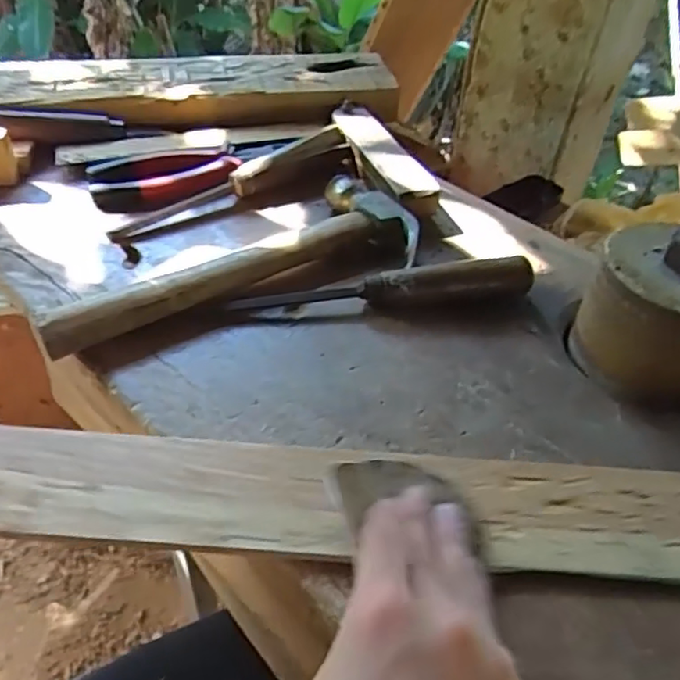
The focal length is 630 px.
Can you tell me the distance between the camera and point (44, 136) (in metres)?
0.582

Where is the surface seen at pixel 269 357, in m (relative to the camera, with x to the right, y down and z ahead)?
(-0.046, 0.012, 0.411)

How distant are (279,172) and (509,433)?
314mm

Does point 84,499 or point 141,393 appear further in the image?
point 141,393

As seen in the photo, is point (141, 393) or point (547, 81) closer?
point (141, 393)

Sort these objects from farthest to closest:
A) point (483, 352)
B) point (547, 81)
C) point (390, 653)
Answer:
point (547, 81), point (483, 352), point (390, 653)

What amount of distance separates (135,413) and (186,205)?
0.724 ft

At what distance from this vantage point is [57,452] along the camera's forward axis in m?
0.333

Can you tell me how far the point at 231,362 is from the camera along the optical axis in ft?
1.337

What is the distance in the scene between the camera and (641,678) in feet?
0.897

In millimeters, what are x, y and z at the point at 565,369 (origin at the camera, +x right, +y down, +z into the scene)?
(150, 20, 417)

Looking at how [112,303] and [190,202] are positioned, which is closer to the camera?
[112,303]

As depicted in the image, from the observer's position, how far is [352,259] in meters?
0.501

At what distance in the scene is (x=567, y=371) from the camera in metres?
0.414

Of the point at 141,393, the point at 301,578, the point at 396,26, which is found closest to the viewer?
the point at 301,578

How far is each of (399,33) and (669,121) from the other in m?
1.189

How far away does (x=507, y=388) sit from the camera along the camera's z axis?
398 mm

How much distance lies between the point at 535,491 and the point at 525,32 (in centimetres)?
58.2

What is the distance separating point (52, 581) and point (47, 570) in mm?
26

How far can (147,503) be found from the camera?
316mm

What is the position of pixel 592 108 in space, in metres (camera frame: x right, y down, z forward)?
(0.298, -0.274, 0.739)

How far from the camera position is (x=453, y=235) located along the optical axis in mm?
530

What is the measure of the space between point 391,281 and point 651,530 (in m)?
0.220
